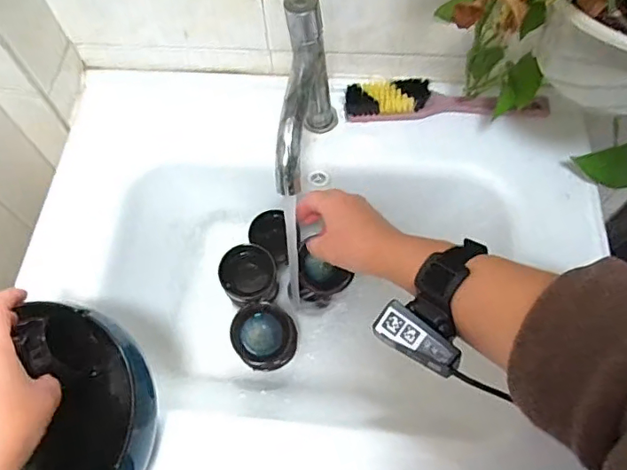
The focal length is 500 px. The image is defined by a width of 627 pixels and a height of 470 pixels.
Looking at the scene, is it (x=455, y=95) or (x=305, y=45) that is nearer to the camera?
(x=305, y=45)

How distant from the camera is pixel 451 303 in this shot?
0.399 meters

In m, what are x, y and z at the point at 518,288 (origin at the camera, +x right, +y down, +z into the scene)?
(0.150, 0.040, 0.374)

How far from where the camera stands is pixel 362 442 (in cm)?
48.3

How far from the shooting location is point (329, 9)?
1.704ft

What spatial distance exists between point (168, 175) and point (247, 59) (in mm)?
169

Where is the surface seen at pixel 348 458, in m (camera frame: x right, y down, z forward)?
(0.033, 0.210, 0.470)

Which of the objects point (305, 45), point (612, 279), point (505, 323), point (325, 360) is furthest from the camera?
point (325, 360)

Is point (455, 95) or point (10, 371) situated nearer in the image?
point (10, 371)

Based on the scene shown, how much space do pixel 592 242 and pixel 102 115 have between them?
0.576m

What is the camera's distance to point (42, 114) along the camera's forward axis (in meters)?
0.605

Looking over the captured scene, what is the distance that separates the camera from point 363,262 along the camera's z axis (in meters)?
0.458

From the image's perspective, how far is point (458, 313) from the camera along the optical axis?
0.398 m

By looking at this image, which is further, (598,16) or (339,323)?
(339,323)

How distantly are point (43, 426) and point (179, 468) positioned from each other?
0.147m

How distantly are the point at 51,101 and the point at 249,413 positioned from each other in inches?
16.35

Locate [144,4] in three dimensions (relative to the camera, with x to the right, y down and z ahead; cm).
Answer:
(-18.0, -24.5, 53.3)

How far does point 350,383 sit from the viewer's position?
0.550 metres

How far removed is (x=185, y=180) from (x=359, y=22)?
278 millimetres

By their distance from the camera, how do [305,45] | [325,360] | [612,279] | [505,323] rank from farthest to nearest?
[325,360] > [305,45] > [505,323] > [612,279]

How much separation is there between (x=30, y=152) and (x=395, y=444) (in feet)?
1.908

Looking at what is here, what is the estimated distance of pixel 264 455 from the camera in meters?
0.474

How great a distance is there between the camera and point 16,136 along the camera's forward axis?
63.8cm
